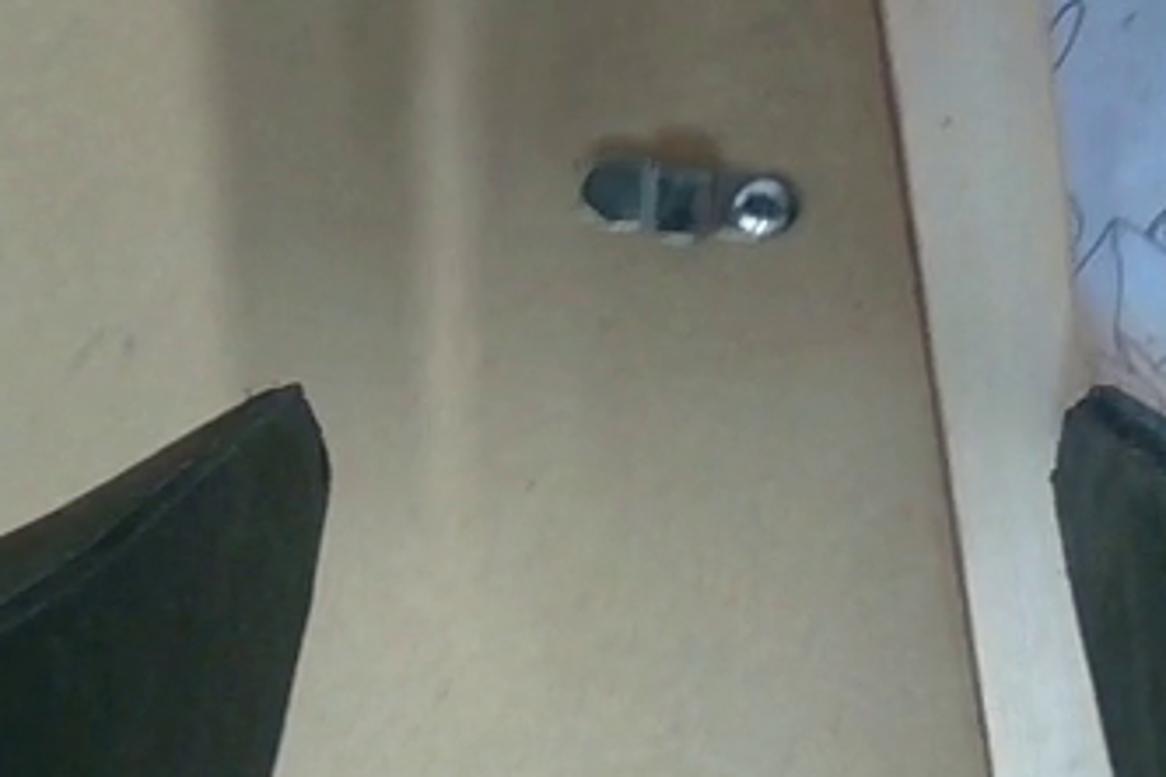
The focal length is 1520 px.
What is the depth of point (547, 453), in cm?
18.8
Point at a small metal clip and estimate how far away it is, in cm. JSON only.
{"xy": [663, 201], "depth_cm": 17.2}
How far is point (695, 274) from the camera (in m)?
0.176
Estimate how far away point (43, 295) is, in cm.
18.7
